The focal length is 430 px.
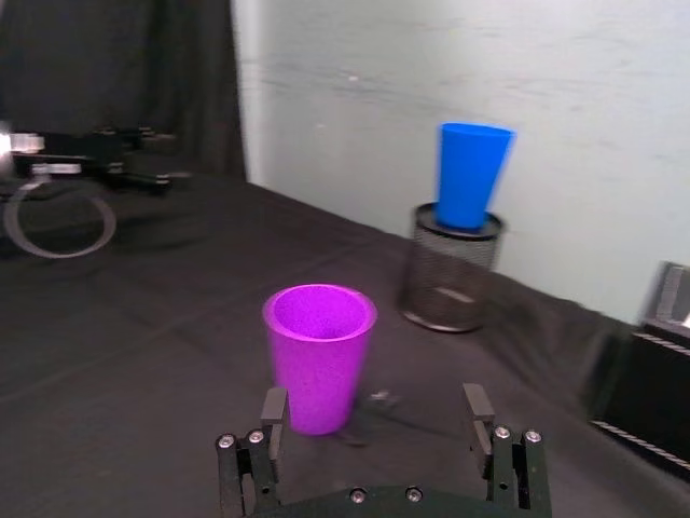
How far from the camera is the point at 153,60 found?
0.897m

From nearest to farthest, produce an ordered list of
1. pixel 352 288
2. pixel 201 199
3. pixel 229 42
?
1. pixel 352 288
2. pixel 201 199
3. pixel 229 42

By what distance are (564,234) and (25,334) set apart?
2.470 ft

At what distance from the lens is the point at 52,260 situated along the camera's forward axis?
45.0 centimetres

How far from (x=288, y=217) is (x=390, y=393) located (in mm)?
373

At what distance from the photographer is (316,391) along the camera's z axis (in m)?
0.249

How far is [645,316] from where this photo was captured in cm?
25.4

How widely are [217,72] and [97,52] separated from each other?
263 mm

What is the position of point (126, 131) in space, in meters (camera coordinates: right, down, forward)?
(-0.241, -0.142, 0.467)

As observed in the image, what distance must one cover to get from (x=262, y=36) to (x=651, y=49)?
2.677 feet

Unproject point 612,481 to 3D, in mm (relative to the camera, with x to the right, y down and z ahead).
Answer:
(163, 134, 255)

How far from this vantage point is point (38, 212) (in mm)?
560

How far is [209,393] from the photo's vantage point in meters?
0.297

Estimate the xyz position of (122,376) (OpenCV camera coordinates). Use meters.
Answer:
(-0.161, 0.084, 0.305)

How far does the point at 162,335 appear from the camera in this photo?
13.87 inches

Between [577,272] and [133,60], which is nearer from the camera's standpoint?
[577,272]

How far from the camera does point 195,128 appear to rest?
1034mm

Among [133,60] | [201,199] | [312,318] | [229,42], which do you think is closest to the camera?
[312,318]

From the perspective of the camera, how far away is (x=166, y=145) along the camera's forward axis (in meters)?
0.485

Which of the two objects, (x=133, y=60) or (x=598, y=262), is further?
(x=133, y=60)

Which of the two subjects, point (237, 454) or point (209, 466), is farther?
point (209, 466)

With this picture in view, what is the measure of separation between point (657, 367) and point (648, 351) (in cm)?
1.1

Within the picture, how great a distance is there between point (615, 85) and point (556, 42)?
11.1cm
